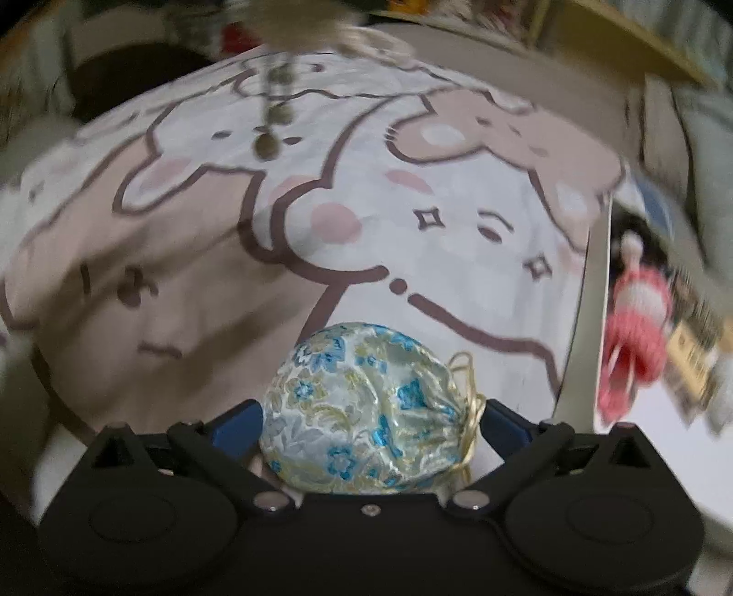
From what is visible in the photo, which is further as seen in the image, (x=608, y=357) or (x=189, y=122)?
(x=189, y=122)

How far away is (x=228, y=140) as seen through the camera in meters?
0.30

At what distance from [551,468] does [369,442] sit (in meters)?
0.06

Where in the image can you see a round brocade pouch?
(367,408)

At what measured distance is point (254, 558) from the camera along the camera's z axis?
4.0 centimetres

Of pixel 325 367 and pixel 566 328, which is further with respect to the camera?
pixel 566 328

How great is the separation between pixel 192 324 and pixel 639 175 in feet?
2.56

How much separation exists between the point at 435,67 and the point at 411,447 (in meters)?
0.64

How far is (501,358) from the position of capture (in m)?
0.21

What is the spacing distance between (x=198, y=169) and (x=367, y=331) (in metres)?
0.25

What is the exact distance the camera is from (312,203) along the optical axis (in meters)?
0.26

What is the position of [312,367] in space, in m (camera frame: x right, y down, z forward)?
(-0.024, 0.019, 0.128)

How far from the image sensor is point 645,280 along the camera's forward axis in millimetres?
206

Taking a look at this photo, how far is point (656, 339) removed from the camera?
174 millimetres

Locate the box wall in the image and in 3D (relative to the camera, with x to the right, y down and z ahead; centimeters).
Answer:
[591,298], at (16.5, -1.5, 22.2)

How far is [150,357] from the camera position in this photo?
17.0cm

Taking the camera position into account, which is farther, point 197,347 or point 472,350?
point 472,350

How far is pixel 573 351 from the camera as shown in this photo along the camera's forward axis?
214 mm

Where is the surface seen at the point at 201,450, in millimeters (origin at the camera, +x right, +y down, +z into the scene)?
(-41, 32, 70)
